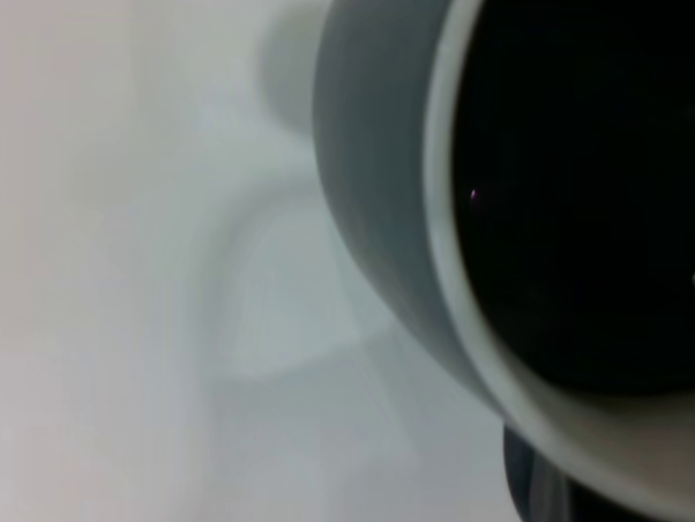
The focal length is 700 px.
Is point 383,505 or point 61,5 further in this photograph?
point 383,505

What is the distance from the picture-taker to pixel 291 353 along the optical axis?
18.6 centimetres

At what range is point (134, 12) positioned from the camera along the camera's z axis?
16.3 cm

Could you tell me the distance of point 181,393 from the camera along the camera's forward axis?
0.607 ft

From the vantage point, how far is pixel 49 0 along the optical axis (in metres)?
0.160

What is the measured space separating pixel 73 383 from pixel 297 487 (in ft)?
0.217

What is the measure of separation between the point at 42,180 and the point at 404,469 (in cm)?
12.2

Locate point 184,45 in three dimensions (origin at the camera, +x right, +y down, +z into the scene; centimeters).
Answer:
(-3.8, -5.0, 16.5)

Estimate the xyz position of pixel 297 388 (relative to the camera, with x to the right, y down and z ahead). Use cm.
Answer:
(-1.4, 3.4, 18.9)

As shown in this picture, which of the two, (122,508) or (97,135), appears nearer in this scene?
(97,135)

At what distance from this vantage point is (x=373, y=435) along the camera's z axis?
195 millimetres

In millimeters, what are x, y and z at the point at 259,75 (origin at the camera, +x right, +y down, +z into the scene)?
(-21, -44, 169)

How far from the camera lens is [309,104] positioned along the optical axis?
0.172 m

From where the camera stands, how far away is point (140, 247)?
0.175 m

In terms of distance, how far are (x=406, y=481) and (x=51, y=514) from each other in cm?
9.6

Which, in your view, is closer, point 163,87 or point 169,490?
point 163,87

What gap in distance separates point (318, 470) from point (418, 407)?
33 mm

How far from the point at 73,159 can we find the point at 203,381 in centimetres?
6.4

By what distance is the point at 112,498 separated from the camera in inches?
7.46

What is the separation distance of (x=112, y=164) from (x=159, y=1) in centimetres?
3.9

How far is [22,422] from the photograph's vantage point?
0.182 metres
